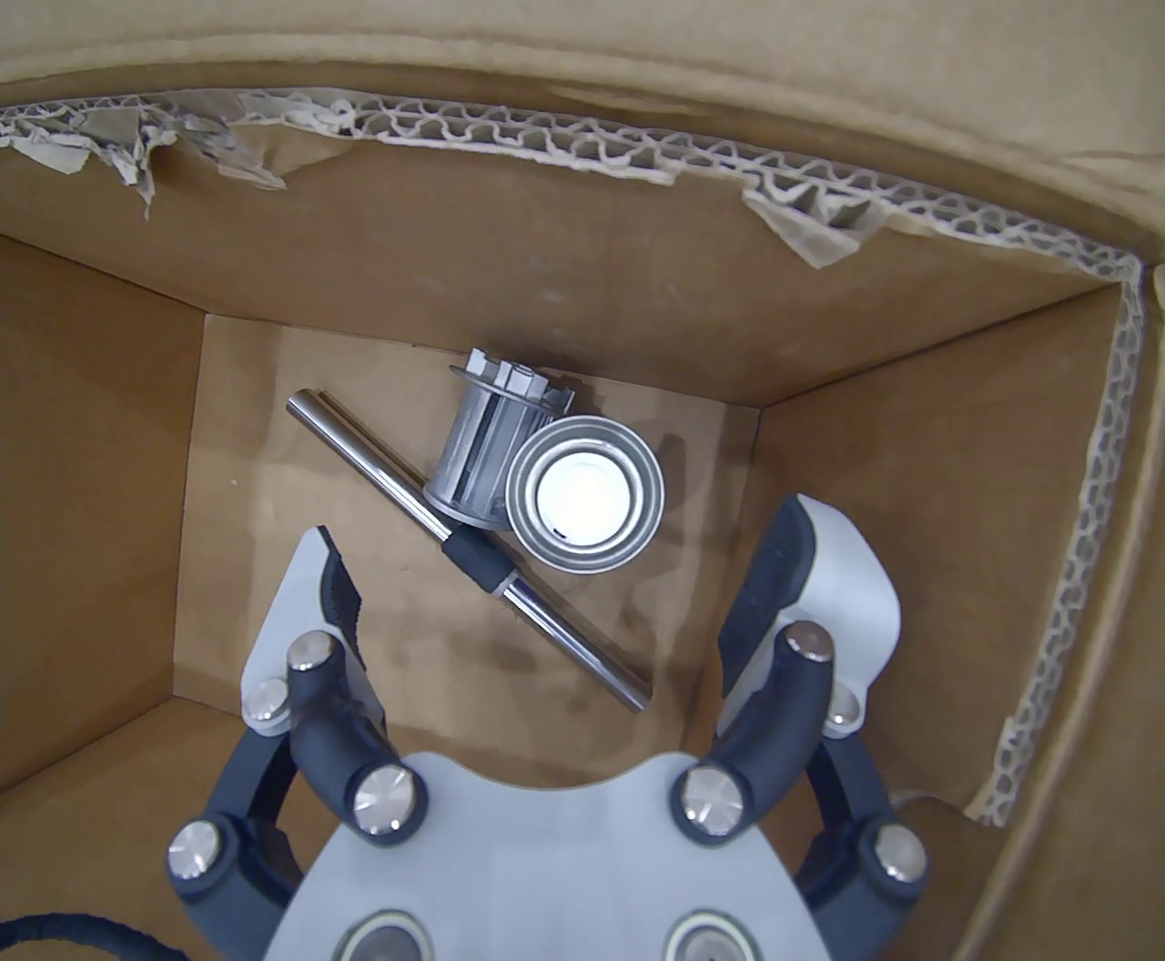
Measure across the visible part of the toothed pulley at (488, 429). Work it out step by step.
Real size ≈ 6.6 cm
Edge pixels: (447, 514), (521, 365)
Apparent size = √((521 − 447)² + (514 − 365)²) = 166 px
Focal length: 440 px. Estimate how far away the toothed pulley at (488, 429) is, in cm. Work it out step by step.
Depth = focal length × real size / apparent size = 440 × 6.6 / 166 = 17.5 cm
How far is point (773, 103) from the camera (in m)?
0.052
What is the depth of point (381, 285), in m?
0.134
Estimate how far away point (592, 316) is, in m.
0.127
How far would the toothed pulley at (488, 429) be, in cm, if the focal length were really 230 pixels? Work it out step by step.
Depth = focal length × real size / apparent size = 230 × 6.6 / 166 = 9.1 cm
